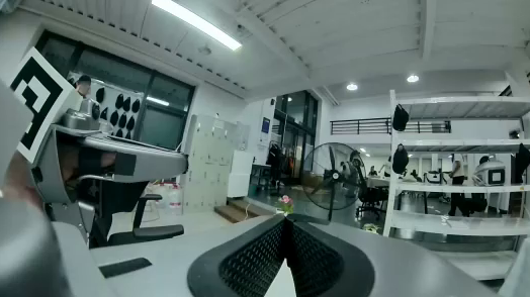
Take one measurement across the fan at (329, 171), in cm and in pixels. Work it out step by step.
Actual size ≈ 78.2 cm
Edges: (310, 151), (356, 199)
Size in the image = √((356 − 310)² + (199 − 151)²) = 66 px
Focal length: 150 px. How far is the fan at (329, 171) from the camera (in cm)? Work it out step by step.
Depth = focal length × actual size / size in the image = 150 × 78.2 / 66 = 177.7 cm
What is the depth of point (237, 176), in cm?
316.0
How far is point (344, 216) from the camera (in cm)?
256.3
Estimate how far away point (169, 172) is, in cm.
12.7
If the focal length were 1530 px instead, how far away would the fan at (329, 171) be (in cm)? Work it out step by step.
Depth = focal length × actual size / size in the image = 1530 × 78.2 / 66 = 1812.8 cm
